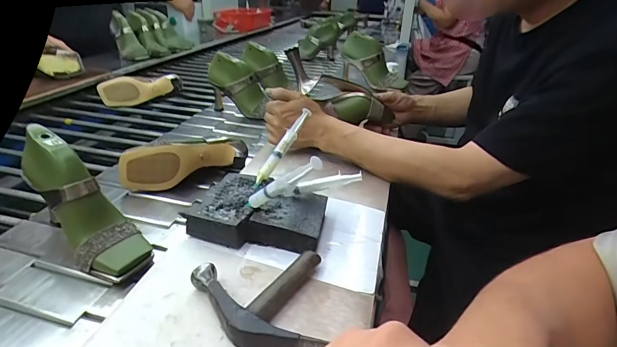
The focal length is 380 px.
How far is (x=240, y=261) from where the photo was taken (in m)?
0.447

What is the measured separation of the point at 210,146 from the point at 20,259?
0.329 metres

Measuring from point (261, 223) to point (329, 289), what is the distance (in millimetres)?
115

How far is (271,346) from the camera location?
339mm

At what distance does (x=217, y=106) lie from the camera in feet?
3.653

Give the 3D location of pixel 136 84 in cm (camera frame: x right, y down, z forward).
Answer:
(-50.8, -26.1, 111.3)

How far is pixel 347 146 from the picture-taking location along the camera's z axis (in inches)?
25.51

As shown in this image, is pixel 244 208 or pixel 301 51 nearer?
pixel 244 208

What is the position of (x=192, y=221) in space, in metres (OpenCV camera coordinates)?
(-0.143, 0.059, 0.467)

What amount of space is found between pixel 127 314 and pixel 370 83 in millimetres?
1006

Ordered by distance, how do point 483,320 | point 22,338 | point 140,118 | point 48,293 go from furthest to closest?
point 140,118, point 48,293, point 22,338, point 483,320

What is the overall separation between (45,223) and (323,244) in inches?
17.24

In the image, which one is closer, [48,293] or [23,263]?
[48,293]

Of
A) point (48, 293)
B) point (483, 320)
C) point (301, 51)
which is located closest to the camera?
point (483, 320)

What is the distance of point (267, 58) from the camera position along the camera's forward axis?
113.9 centimetres

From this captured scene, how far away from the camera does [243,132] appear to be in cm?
97.6

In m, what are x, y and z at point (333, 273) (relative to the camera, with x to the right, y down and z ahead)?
(0.029, 0.114, 0.430)

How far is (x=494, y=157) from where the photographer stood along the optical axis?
1.810 feet

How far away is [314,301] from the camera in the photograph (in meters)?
0.397

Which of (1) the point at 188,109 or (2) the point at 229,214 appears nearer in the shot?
(2) the point at 229,214

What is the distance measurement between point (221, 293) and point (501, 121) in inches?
18.42

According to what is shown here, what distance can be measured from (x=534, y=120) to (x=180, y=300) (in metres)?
0.523

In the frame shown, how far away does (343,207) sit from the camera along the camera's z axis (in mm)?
561
